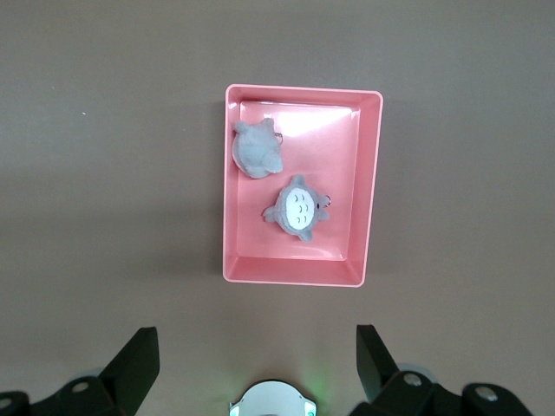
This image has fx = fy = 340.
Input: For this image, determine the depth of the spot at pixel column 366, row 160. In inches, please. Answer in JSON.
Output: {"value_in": 22.4}
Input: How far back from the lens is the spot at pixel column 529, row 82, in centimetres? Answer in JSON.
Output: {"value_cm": 59.5}
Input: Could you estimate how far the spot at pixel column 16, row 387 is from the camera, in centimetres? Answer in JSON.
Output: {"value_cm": 72.7}
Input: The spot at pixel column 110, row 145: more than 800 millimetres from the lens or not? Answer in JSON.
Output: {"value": false}
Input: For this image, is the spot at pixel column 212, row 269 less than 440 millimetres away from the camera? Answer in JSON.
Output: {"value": false}
